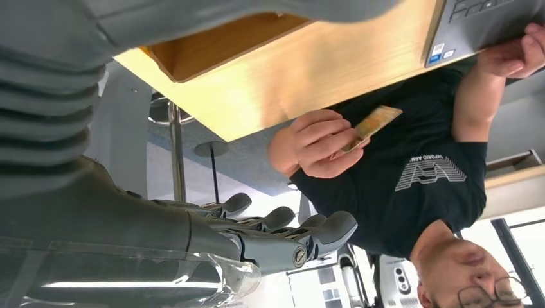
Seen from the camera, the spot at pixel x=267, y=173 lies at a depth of 337.2 centimeters.
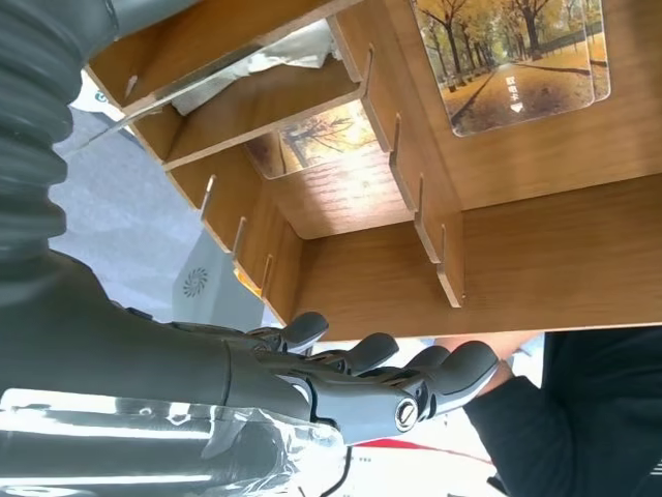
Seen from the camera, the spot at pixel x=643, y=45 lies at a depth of 14.5 centimeters.
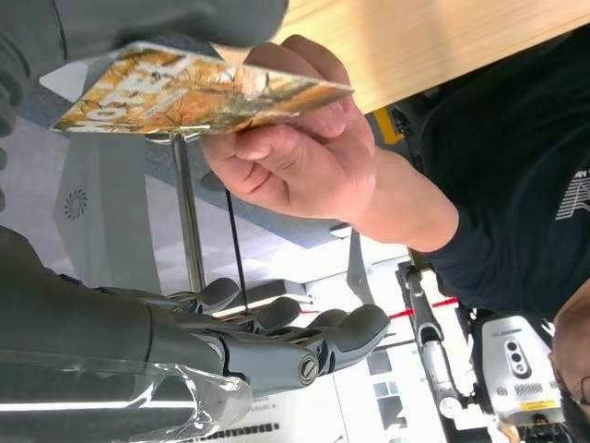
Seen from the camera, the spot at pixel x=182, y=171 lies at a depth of 163.0 centimeters.
